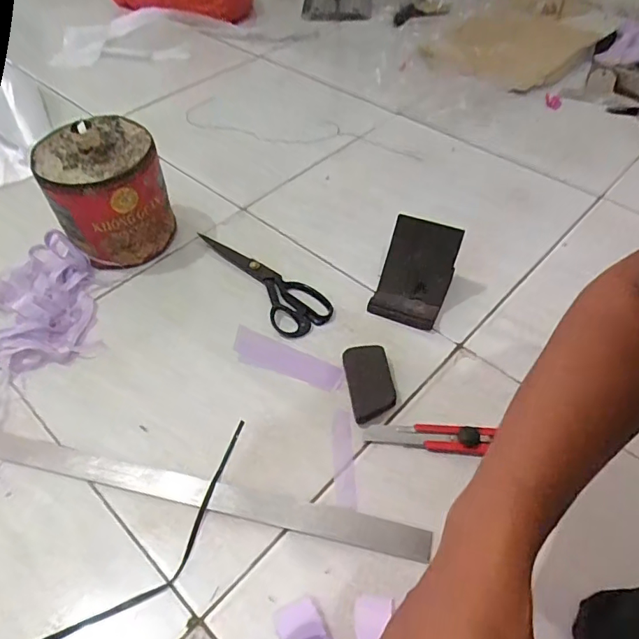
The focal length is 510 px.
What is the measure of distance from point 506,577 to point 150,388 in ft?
1.42

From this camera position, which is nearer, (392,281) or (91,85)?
(392,281)

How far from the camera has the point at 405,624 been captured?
0.909ft

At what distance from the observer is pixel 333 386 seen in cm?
57.4

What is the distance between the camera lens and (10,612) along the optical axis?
43.9 centimetres

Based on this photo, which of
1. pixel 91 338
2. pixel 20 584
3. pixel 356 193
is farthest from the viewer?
pixel 356 193

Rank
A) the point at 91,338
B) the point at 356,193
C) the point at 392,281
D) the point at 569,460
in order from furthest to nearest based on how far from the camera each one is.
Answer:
the point at 356,193
the point at 392,281
the point at 91,338
the point at 569,460

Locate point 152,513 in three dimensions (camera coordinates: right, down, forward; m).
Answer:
(-0.160, 0.186, 0.486)

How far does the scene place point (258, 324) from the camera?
630 millimetres

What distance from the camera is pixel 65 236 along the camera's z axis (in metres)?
0.68

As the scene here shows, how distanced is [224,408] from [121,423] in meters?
0.11

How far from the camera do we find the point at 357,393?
557mm

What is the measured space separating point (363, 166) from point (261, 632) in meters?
0.65

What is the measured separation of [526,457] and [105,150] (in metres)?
0.57

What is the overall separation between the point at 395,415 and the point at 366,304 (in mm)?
164

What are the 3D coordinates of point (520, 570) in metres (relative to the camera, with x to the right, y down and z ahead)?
(0.107, 0.134, 0.270)

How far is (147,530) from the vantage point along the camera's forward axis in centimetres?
47.6

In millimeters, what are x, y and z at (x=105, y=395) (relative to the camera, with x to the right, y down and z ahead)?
(-242, 86, 574)

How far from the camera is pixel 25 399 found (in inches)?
22.32

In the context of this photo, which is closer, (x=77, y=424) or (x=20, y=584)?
(x=20, y=584)

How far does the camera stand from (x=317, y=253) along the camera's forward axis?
0.73 meters

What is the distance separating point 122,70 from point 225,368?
81.5 centimetres

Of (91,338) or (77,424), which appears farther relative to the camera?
(91,338)
